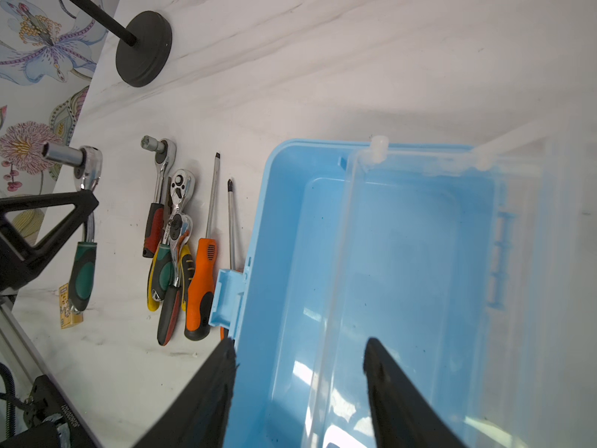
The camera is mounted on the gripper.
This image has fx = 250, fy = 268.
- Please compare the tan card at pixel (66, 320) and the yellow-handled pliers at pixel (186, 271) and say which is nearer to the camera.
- The yellow-handled pliers
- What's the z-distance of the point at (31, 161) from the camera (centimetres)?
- 46.8 centimetres
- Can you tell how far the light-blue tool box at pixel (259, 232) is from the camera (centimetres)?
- 19.5 centimetres
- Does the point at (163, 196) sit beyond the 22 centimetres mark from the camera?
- Yep
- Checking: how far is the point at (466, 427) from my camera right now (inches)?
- 7.5 inches
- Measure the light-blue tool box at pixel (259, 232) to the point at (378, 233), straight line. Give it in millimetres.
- 107 millimetres
